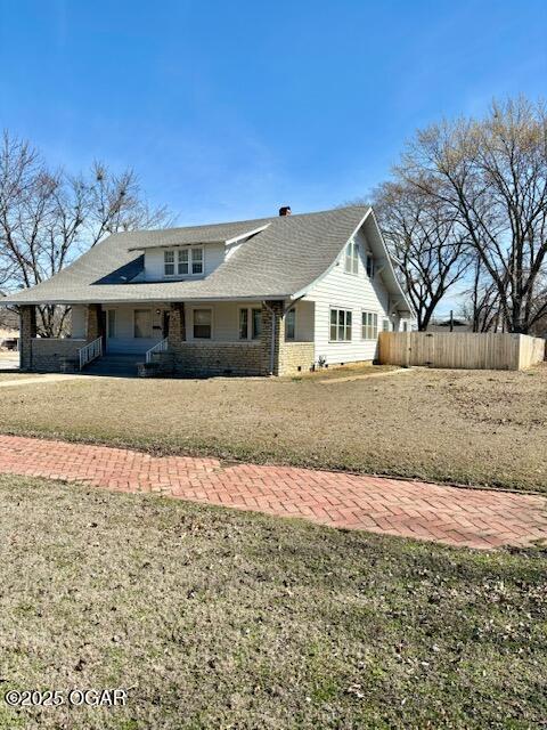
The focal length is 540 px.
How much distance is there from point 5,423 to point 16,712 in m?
7.99

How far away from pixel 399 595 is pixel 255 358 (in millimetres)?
15479

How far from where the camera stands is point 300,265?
20328 mm

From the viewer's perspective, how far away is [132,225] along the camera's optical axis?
135ft

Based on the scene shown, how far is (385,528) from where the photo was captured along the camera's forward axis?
4711mm

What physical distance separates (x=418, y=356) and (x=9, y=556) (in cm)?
2447

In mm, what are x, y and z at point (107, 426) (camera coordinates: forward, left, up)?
(9133, 2791, -1026)

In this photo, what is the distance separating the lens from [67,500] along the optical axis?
17.4ft

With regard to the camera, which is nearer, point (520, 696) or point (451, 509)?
point (520, 696)

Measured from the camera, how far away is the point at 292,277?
63.1 feet

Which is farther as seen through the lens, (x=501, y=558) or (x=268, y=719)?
(x=501, y=558)

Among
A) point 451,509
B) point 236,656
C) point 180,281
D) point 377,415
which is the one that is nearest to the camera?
point 236,656

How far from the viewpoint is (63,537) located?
170 inches

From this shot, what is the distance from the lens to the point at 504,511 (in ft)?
17.2

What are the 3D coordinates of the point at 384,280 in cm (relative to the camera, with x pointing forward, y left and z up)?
(2725, -558, 426)

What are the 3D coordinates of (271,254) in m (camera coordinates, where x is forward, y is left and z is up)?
(21.75, 0.07, 4.41)

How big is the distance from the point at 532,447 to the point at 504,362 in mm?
18949

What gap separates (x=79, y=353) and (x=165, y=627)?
2008 centimetres

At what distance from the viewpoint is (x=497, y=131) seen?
32.3 metres

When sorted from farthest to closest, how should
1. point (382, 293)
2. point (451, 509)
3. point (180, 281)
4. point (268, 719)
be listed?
point (382, 293) → point (180, 281) → point (451, 509) → point (268, 719)

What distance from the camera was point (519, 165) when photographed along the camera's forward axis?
33.2 metres

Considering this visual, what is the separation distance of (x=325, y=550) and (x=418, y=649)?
137 centimetres

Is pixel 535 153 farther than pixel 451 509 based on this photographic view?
Yes
